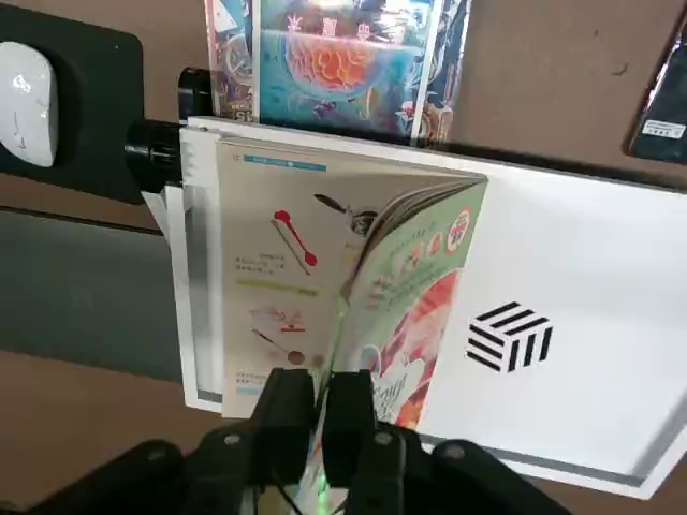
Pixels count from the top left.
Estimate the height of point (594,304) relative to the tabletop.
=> It's 11.4 cm up.
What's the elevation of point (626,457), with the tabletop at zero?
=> Its height is 11.7 cm.
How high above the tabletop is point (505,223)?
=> It's 11.5 cm up.
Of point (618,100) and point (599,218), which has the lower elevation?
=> It's point (618,100).
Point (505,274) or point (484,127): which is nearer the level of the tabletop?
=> It's point (484,127).
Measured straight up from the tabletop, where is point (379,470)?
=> It's 32.7 cm up.
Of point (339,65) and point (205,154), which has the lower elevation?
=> Point (339,65) is lower.
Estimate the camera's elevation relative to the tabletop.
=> The camera is at 38.3 cm.
